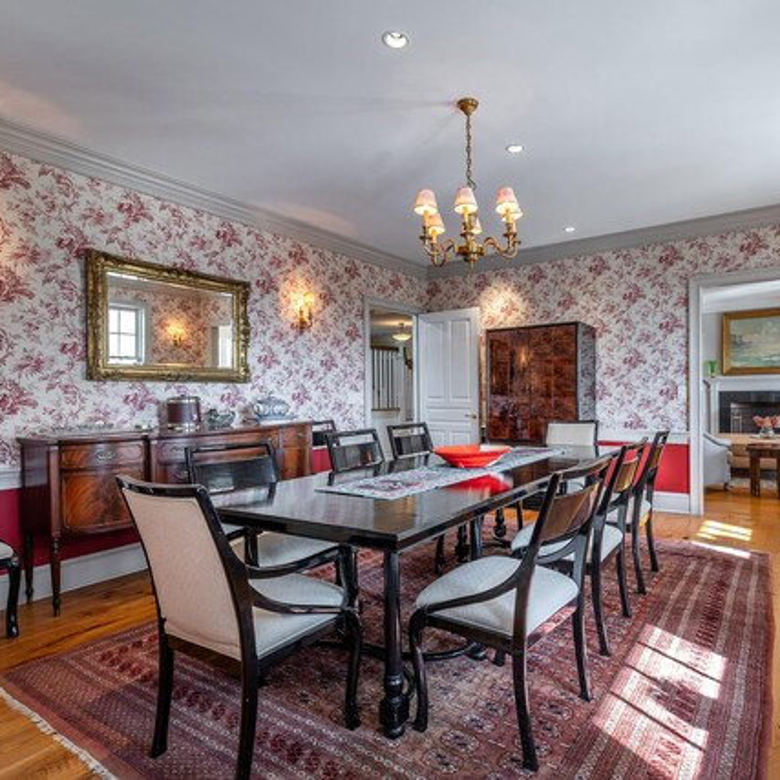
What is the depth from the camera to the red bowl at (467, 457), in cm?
271.3
